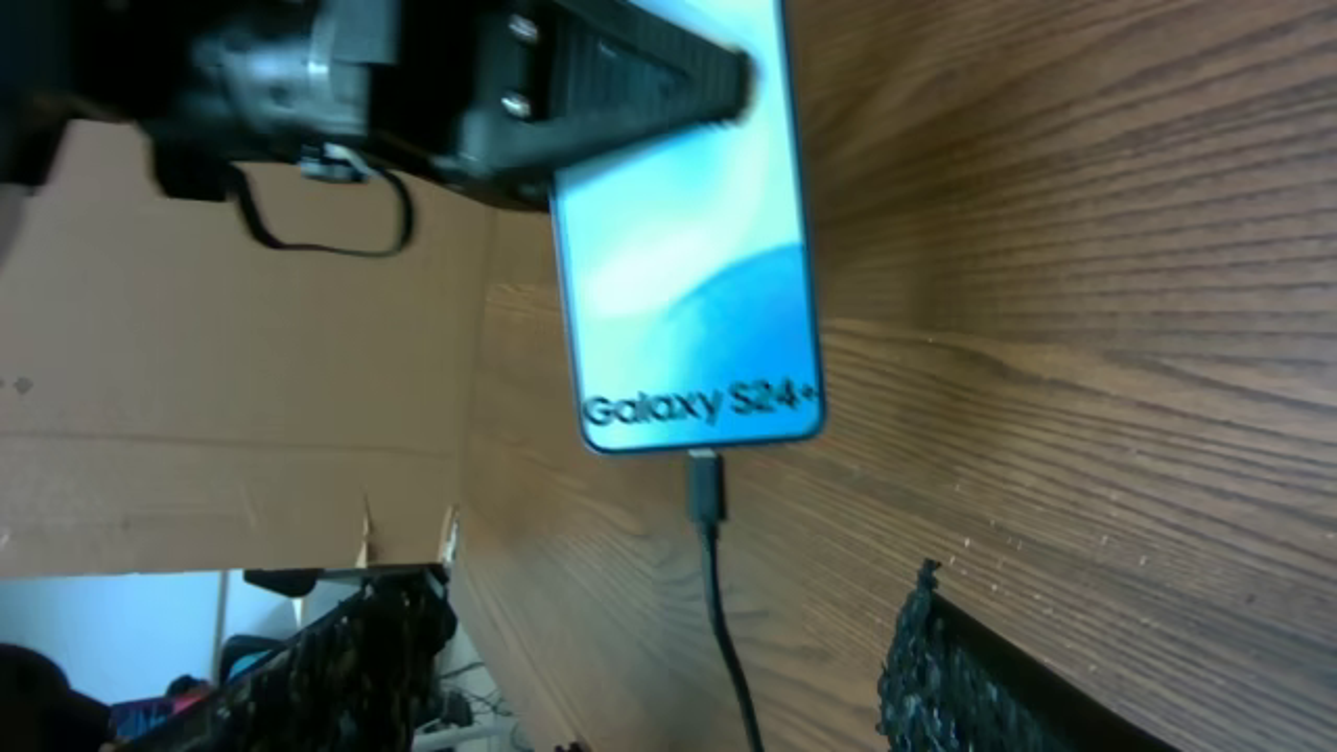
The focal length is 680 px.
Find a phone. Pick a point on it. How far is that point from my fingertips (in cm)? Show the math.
Where the fingertips would meet: at (661, 621), depth: about 9.5 cm
Phone: at (679, 218), depth: about 19.8 cm
Ahead = object depth - fingertip depth = 19.8 - 9.5 = 10.3 cm
Right of the fingertips: about 0.5 cm
Down from the fingertips: about -8.0 cm
Distance = sqrt(ahead^2 + right^2 + down^2) = sqrt(10.3^2 + 0.5^2 + (-8.0)^2) = 13.1 cm
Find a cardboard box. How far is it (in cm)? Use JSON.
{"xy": [235, 374], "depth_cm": 72.9}
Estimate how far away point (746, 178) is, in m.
0.192
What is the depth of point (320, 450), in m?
0.785
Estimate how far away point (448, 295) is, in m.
0.850
